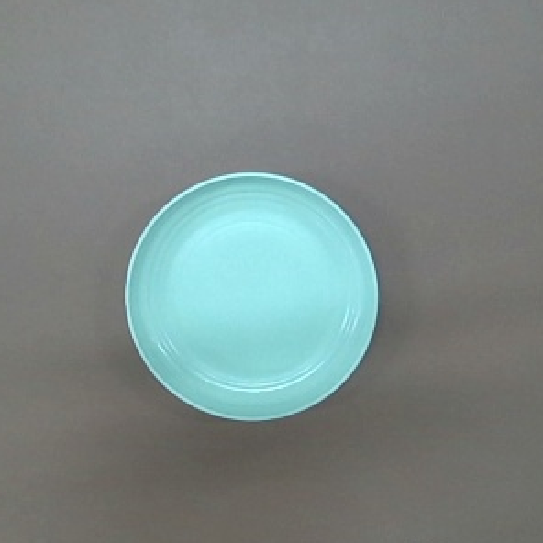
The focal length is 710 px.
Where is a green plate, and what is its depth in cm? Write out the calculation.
Pixel: (252, 276)
Edge pixels: (125, 296), (376, 296)
Size in the image = 376 − 125 = 251 px
Actual size ≈ 19.7 cm
Depth = focal length × actual size / size in the image = 710 × 19.7 / 251 = 55.7 cm
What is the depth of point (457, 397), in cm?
59.1
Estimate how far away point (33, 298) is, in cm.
58.3
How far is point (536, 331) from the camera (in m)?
0.580
